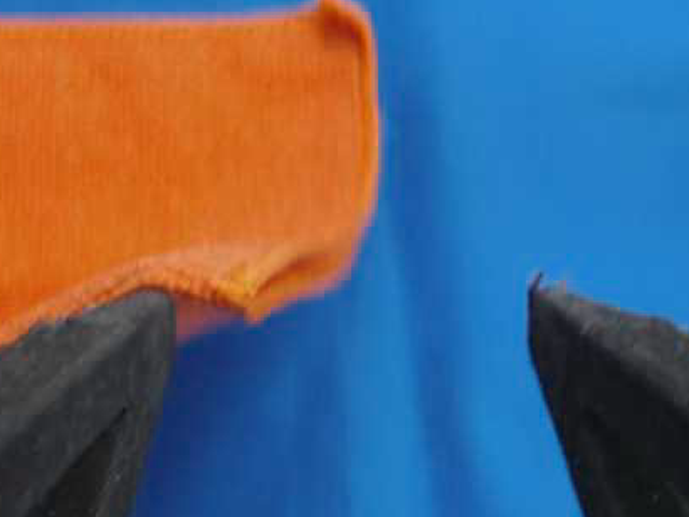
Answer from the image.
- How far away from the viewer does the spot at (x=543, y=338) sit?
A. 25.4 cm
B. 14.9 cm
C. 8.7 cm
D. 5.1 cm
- B.
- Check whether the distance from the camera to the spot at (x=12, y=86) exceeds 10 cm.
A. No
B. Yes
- B.
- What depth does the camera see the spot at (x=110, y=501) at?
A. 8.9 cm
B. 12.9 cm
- B.
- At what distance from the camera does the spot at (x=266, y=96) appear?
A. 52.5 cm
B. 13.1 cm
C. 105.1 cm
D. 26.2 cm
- D.
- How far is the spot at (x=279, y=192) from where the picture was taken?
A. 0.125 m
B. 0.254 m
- B.
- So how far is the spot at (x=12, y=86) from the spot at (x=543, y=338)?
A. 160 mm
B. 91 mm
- A.
